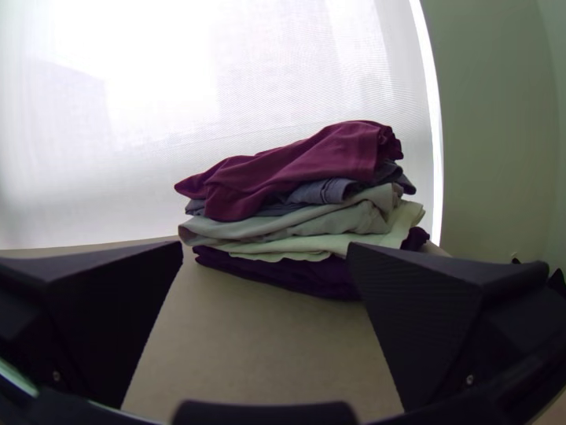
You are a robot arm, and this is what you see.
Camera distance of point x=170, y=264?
9.4 cm.
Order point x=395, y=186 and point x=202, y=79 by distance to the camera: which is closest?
Point x=395, y=186.
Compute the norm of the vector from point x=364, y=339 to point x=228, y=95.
53.5 cm.
